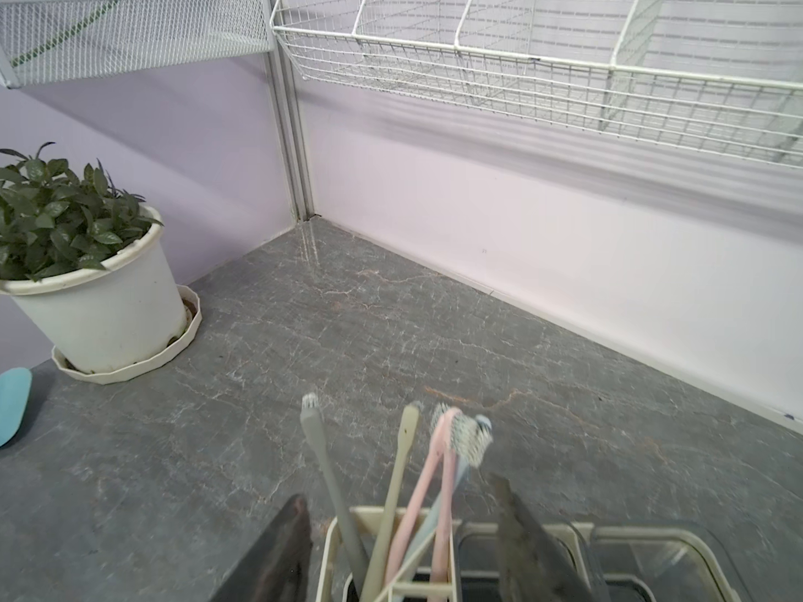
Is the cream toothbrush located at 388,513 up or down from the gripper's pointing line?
Shift down.
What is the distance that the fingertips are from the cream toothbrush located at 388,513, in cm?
The cream toothbrush located at 388,513 is 13.9 cm away.
